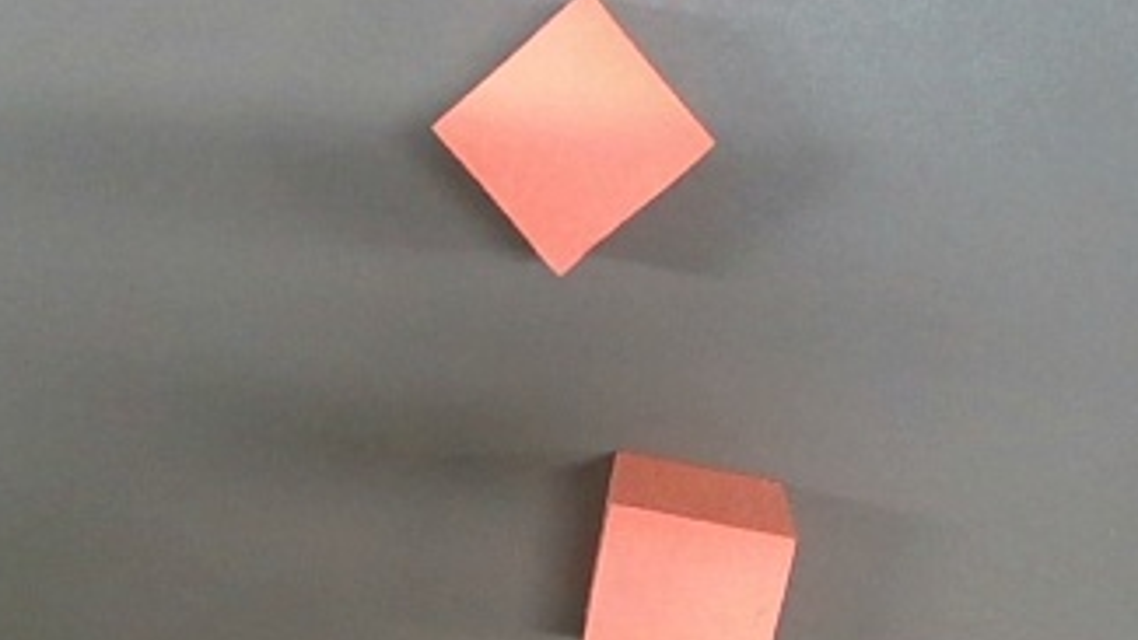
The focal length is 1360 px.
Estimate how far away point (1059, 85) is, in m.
0.44
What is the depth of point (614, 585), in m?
0.43
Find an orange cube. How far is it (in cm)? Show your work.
Pixel: (698, 543)
Edge pixels: (595, 565), (781, 600)
Size in the image = sqrt((781 - 595)**2 + (600 - 565)**2) = 189 px
Actual size ~ 5.9 cm
Depth = focal length * actual size / size in the image = 1360 * 5.9 / 189 = 42.5 cm
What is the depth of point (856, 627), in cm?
48.9
